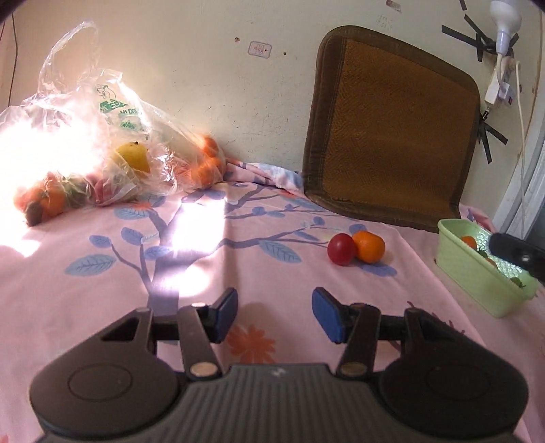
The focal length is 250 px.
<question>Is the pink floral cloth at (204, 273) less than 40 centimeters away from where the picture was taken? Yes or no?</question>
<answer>Yes.</answer>
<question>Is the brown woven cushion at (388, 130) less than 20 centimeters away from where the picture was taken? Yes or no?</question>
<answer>No.</answer>
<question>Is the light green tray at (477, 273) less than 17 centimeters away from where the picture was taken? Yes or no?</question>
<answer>No.</answer>
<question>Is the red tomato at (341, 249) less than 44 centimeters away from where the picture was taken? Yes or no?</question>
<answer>Yes.</answer>
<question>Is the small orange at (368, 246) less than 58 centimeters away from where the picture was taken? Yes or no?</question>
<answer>Yes.</answer>
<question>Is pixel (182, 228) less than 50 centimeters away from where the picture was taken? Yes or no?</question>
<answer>Yes.</answer>
